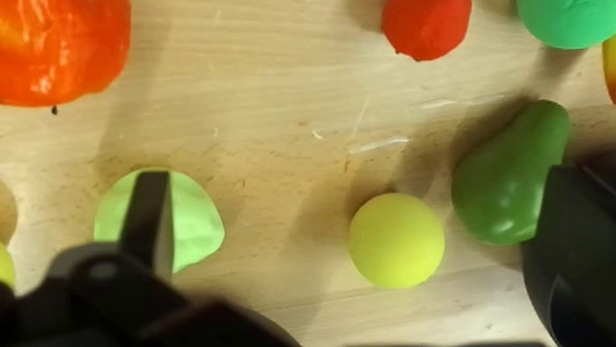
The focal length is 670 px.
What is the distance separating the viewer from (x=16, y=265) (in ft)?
1.172

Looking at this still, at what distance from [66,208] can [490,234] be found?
9.83 inches

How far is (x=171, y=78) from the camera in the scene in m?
0.336

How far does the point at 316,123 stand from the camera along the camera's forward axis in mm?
375

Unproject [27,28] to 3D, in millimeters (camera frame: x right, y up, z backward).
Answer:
(-100, 52, -233)

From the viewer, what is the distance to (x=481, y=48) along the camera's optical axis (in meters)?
0.387

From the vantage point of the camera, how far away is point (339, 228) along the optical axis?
41.4cm

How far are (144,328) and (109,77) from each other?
188 millimetres

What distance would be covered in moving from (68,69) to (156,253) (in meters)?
0.148

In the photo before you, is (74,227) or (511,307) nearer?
(74,227)

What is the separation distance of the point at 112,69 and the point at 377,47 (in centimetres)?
15.7

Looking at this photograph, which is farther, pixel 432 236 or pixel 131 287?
pixel 432 236

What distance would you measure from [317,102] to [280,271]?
11.3 cm

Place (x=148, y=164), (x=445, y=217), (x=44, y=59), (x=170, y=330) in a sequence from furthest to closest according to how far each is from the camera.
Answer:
(x=445, y=217)
(x=148, y=164)
(x=44, y=59)
(x=170, y=330)

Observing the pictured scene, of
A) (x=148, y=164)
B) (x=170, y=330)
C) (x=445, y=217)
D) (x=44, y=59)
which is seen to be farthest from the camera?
(x=445, y=217)

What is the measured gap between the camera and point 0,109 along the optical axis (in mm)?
315

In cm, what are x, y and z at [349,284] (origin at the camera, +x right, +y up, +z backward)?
(2.6, -7.2, -43.8)

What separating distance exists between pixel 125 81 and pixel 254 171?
0.293 feet

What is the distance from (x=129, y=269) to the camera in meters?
0.108

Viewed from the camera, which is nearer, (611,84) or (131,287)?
(131,287)

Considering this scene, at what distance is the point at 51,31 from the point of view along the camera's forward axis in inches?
9.28

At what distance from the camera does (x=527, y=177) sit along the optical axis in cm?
40.1

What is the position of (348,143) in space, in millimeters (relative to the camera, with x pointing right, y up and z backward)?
(23, 17, -388)
